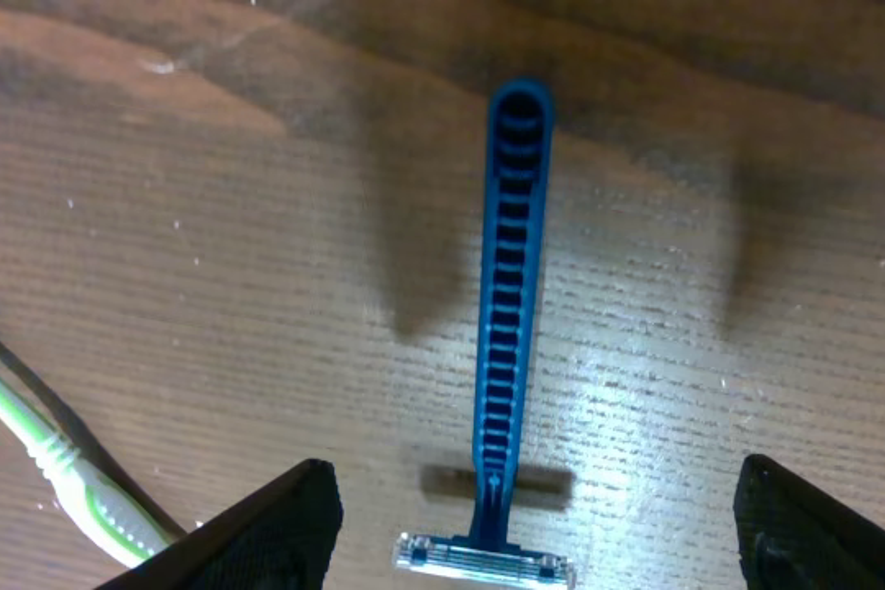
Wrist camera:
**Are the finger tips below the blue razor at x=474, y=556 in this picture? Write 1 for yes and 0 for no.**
0

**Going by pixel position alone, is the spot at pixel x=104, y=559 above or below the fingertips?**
below

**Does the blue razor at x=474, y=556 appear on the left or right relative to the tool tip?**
left

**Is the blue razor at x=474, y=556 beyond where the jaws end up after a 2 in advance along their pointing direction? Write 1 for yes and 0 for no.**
0

